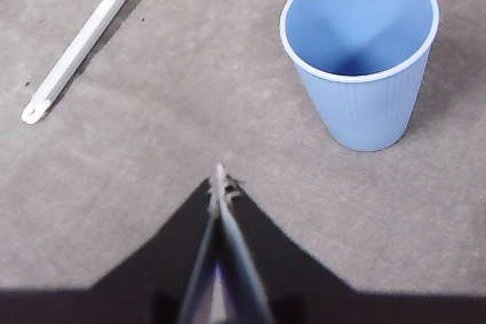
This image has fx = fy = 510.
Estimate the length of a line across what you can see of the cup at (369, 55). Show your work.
Physical span ≈ 7.9 cm
Opposite edges: (279, 28), (423, 72)
Apparent span = √((423 − 279)² + (72 − 28)²) = 151 px
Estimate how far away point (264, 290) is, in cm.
8.0
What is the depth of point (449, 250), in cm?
30.5
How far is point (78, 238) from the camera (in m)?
0.38
